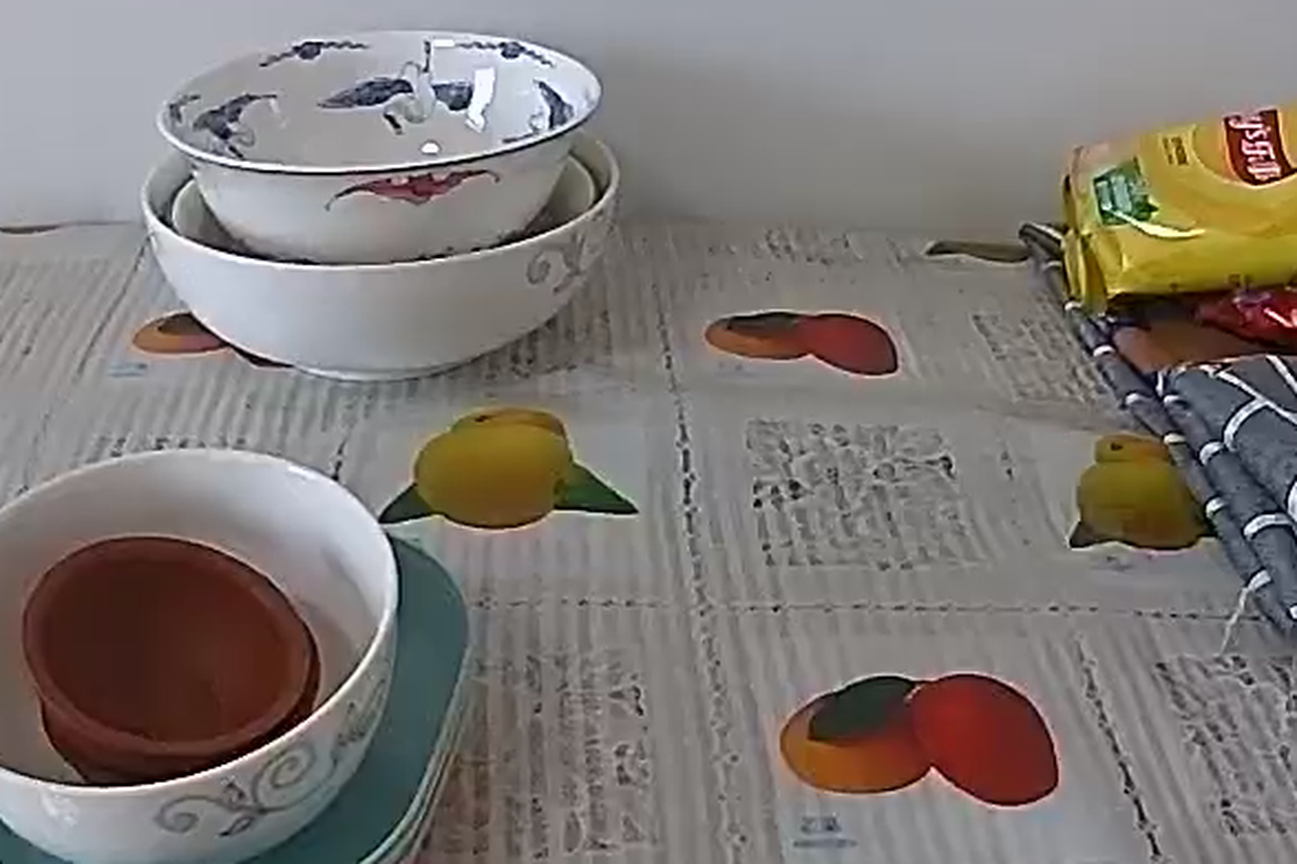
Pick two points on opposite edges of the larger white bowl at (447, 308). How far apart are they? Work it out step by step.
Actual span ≈ 17.0 cm
Opposite edges: (164, 276), (605, 250)
Span in the image = √((605 − 164)² + (276 − 250)²) = 442 px
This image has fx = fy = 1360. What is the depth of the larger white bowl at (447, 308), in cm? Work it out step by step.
Distance = focal length × actual span / span in the image = 1360 × 17.0 / 442 = 52.3 cm
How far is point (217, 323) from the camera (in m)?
0.493
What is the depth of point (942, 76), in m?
0.643
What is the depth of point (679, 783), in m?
0.380
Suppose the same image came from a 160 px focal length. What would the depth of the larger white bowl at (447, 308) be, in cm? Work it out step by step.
Distance = focal length × actual span / span in the image = 160 × 17.0 / 442 = 6.2 cm
